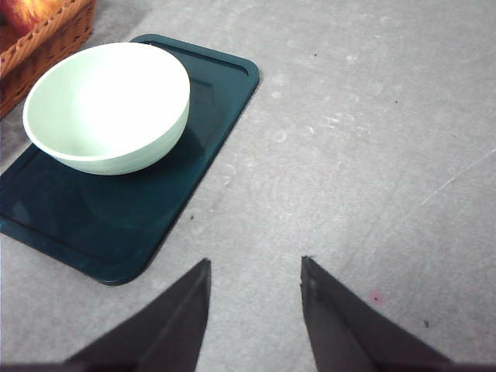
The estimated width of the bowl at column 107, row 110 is thirteen centimetres.
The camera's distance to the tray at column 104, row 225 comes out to twenty-nine centimetres.
